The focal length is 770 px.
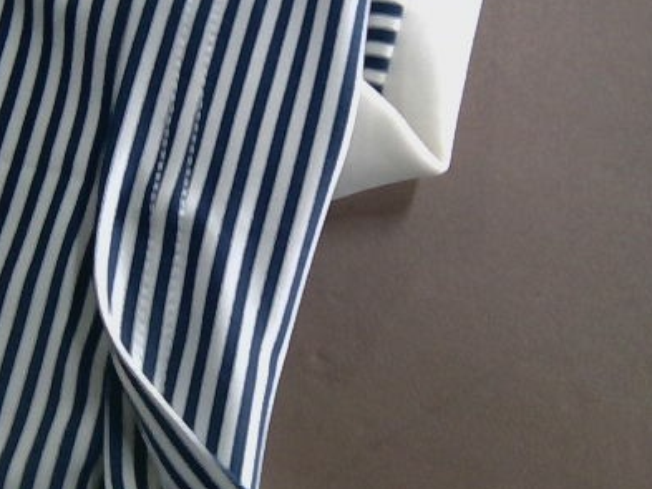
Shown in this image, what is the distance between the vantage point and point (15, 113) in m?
0.18

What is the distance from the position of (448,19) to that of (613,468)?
119 millimetres

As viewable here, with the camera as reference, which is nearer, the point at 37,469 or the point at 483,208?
the point at 37,469

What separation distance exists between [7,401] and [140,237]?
0.05 m

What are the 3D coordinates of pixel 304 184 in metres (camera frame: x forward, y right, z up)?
(0.180, -0.005, 0.014)

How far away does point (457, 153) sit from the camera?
0.669ft

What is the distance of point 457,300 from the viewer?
7.80 inches

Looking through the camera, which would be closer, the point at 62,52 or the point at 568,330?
the point at 62,52

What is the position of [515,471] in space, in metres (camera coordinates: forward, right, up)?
(0.194, 0.047, -0.056)

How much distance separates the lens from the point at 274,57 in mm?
182

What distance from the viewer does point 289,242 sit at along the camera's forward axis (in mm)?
179

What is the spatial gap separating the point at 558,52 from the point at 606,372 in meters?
0.08

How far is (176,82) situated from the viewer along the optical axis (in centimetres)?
18.0

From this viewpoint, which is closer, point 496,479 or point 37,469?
point 37,469

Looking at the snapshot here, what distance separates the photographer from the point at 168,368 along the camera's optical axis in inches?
6.83

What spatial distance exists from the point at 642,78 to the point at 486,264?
66mm

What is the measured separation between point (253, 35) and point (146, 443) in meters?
0.10

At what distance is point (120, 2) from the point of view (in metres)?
0.18

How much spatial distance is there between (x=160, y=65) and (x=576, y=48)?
11.0cm

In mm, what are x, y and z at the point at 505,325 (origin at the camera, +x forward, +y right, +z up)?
(199, 45, -21)

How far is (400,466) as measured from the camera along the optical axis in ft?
0.62
